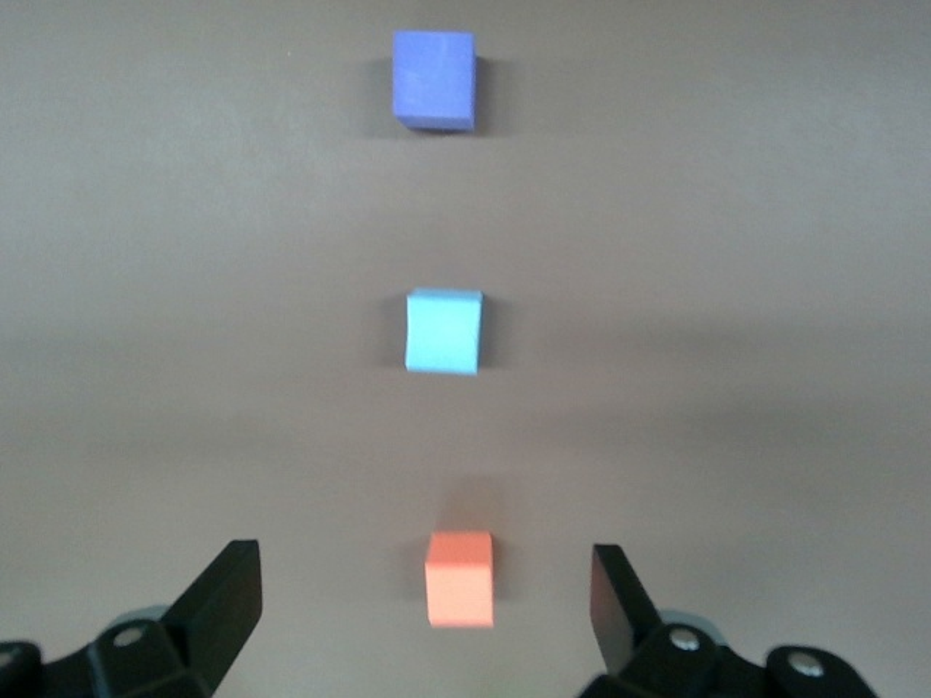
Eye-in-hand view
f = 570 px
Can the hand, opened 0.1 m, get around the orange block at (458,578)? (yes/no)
Yes
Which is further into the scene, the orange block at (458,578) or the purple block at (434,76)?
The orange block.
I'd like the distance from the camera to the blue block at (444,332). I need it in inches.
18.6 in.
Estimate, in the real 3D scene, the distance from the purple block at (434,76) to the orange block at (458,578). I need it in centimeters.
I get 43.3 cm.
